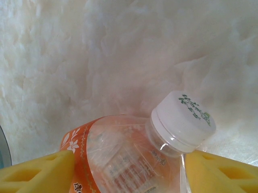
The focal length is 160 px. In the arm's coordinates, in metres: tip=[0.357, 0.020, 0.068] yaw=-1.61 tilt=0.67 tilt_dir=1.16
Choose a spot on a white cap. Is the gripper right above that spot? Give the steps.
White cap: at (183, 120)
Spot straight below the gripper: (130, 157)
Error right in the picture: about 0.027 m
Error up in the picture: about 0.027 m
Picture right, in the arm's axes = (cos(yaw), sin(yaw)) = (cos(-1.61), sin(-1.61)) = (-0.039, -0.999)
Picture up, in the arm's axes = (-sin(yaw), cos(yaw)) = (0.999, -0.039)
Move = error right * picture right + error up * picture up = 0.027 * (-0.039, -0.999) + 0.027 * (0.999, -0.039) = (0.026, -0.028) m
New position = tip + move = (0.357, 0.020) + (0.026, -0.028) = (0.383, -0.008) m
Distance to move = sqrt(0.026^2 + (-0.028)^2) = 0.038 m
Lined up (within 0.02 m)? 0.038 >= 0.02, so no
